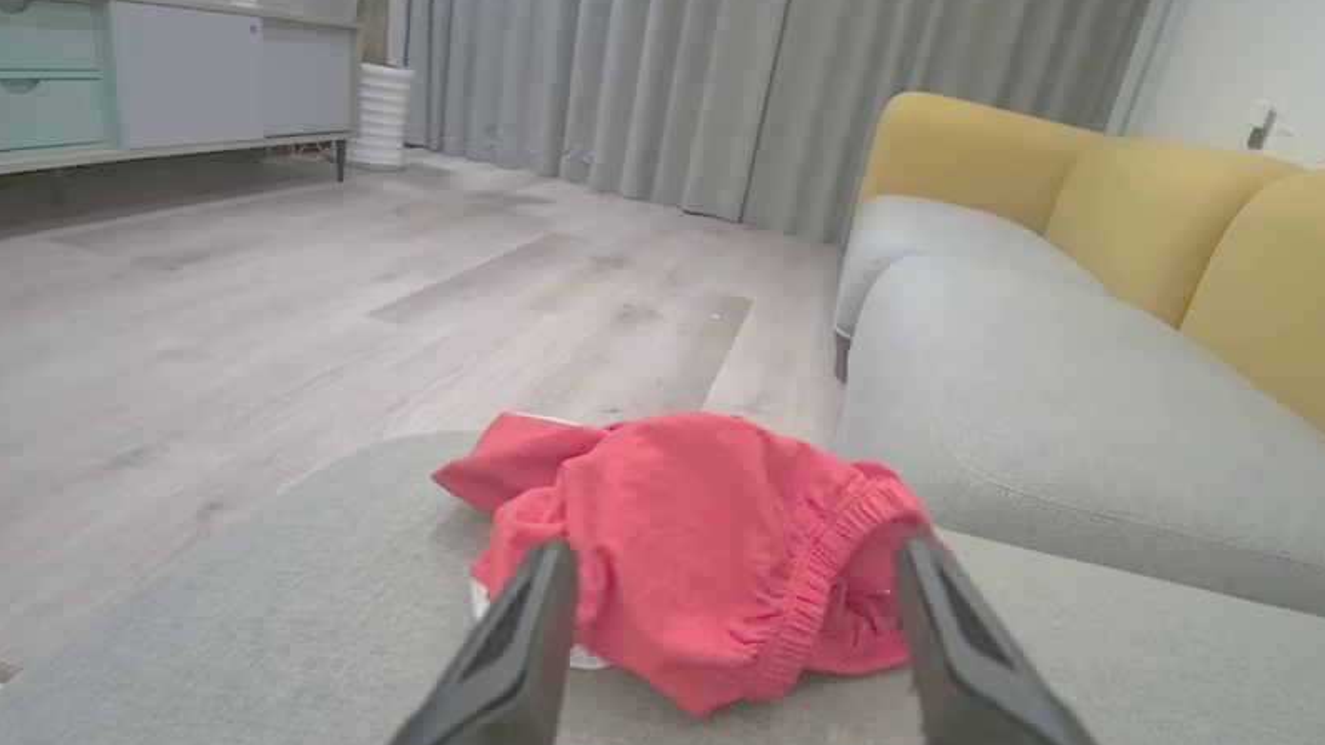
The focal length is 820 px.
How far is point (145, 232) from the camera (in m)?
1.878
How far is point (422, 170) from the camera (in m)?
3.220
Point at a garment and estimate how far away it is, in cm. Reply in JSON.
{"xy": [734, 534], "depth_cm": 29.6}
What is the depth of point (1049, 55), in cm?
330.1
